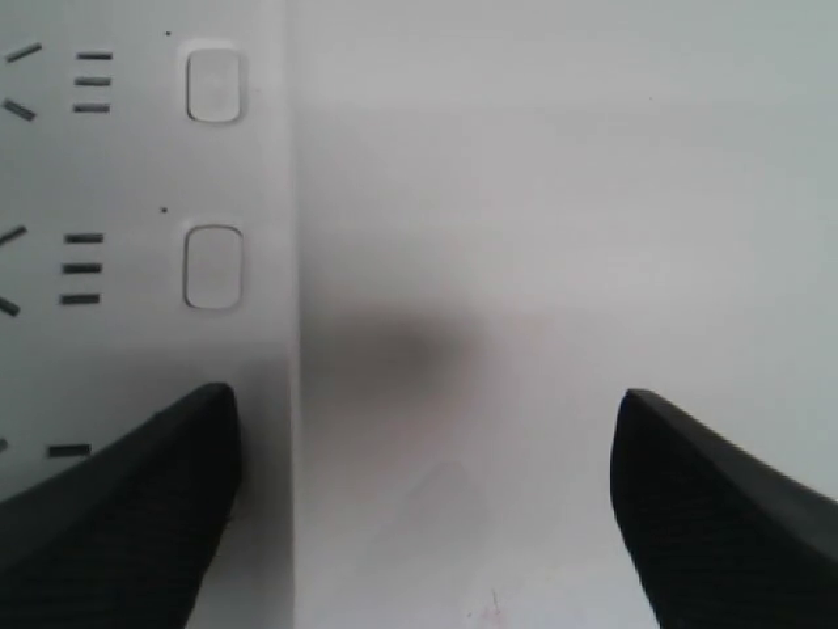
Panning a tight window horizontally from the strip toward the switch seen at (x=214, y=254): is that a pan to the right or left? right
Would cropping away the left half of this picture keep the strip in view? no
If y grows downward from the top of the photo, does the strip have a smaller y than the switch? yes
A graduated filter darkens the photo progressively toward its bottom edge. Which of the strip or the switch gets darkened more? the switch
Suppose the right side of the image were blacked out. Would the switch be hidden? no
